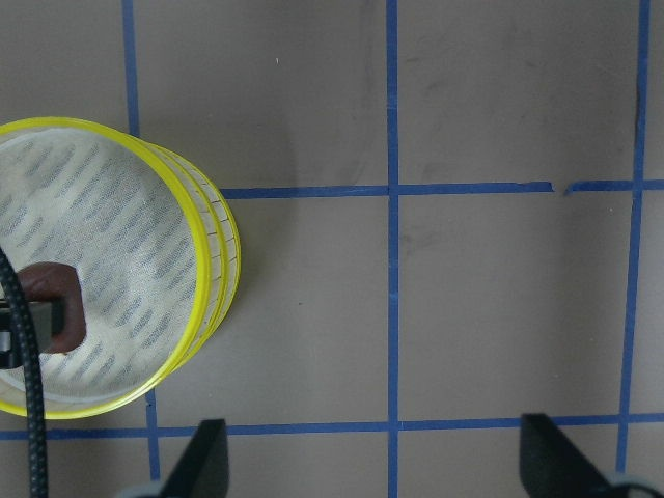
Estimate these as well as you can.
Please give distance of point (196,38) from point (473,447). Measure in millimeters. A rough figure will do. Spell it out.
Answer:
four hundred eighty-five millimetres
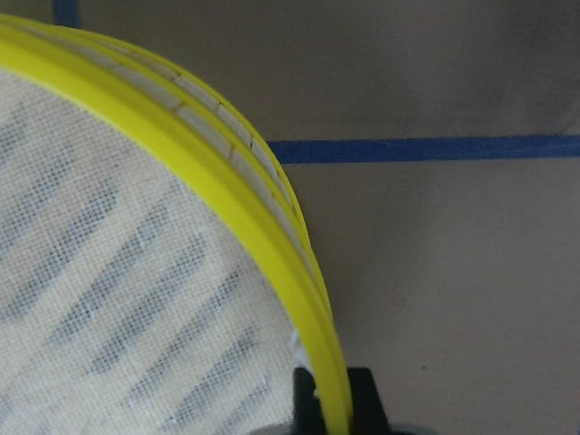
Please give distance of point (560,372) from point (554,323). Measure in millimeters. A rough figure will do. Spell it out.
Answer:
twenty-nine millimetres
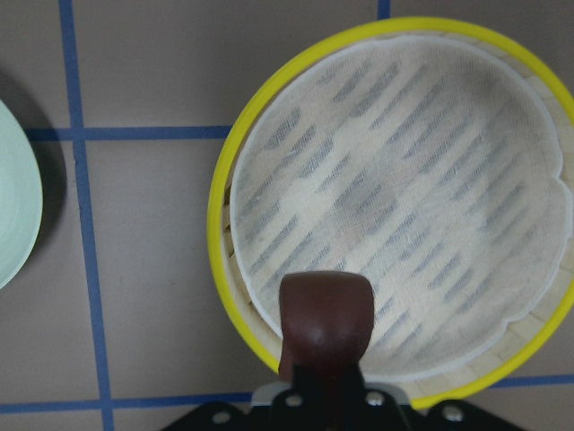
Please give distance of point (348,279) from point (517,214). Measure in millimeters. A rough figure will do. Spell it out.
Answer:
one hundred sixty-eight millimetres
